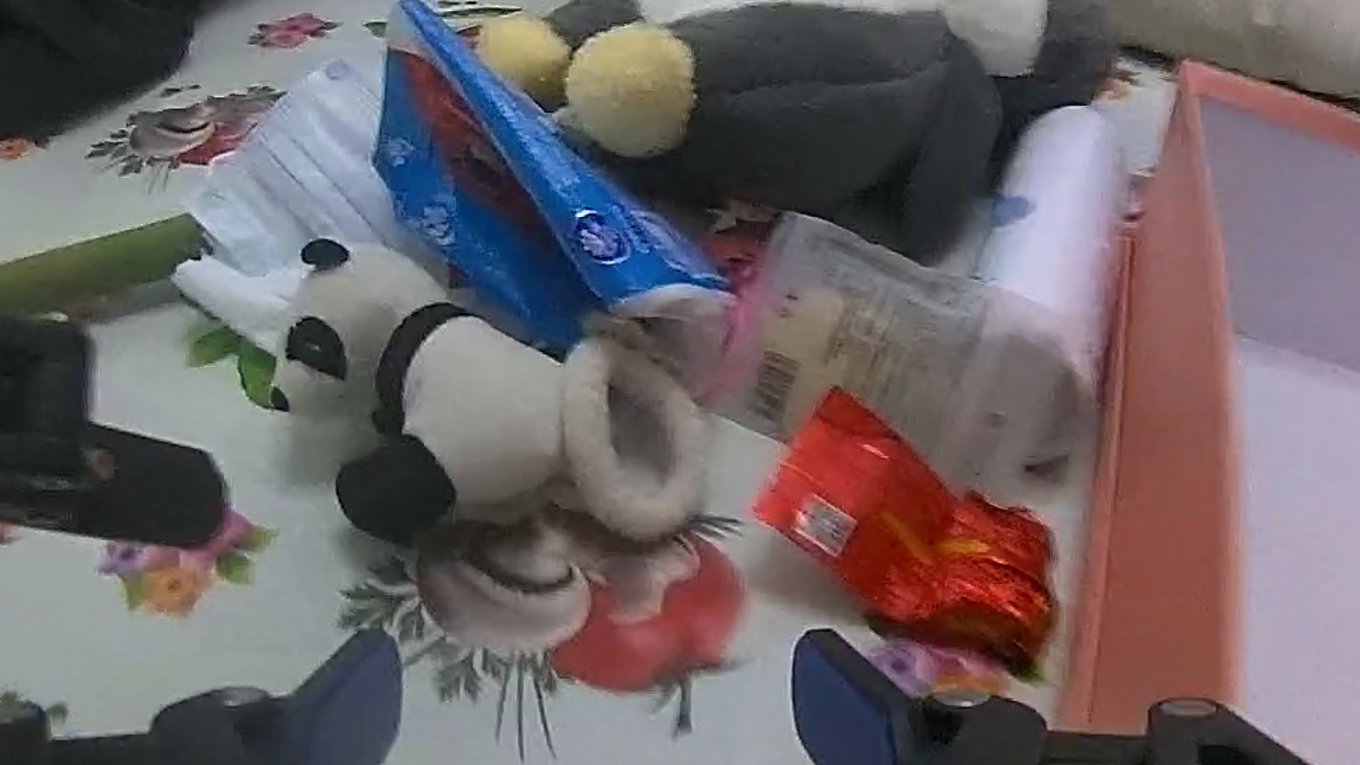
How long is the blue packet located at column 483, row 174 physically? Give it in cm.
15.1 cm
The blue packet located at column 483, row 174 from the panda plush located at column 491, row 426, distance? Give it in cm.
9.7 cm
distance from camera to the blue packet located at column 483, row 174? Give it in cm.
35.7 cm
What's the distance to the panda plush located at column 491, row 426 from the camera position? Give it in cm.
31.8 cm
